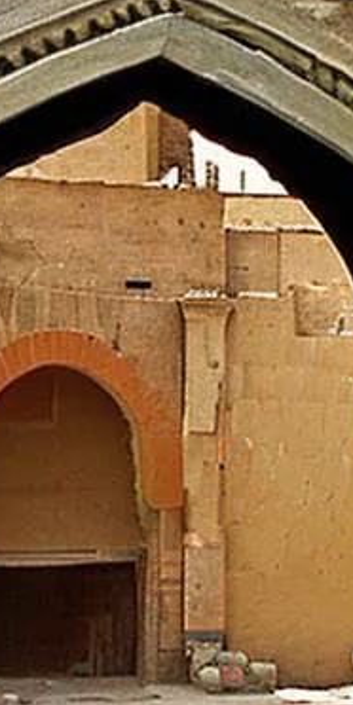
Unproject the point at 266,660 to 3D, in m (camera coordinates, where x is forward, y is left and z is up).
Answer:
(15.44, -0.87, -2.99)

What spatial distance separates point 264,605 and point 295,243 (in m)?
3.62

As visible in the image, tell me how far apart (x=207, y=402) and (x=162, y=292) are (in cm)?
115

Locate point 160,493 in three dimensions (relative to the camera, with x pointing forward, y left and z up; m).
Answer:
(15.33, 0.15, -1.36)

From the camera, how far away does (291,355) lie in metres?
15.9

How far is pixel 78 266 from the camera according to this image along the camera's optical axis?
15.4m

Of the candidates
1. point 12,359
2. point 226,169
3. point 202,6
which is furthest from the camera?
point 226,169

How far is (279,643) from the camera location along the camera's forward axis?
15511mm

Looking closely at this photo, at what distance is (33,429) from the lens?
16.8 m

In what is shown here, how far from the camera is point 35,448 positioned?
1670 centimetres

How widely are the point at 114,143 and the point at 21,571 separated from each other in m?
5.40

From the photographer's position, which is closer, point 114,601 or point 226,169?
point 114,601

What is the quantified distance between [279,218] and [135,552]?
5115mm

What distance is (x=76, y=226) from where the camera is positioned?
15368mm

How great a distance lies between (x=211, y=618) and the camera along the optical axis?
1518 centimetres

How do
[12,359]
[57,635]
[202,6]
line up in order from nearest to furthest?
1. [202,6]
2. [12,359]
3. [57,635]

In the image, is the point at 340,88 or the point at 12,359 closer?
the point at 340,88

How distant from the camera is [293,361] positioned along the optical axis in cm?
1585

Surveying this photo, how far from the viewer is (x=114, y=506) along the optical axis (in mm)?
16380

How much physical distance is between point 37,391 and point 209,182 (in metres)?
3.74

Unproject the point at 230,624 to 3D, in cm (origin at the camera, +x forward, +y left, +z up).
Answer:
(1537, -52, -262)

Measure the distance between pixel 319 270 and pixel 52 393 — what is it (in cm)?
311

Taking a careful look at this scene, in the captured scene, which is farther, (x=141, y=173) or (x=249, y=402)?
(x=141, y=173)
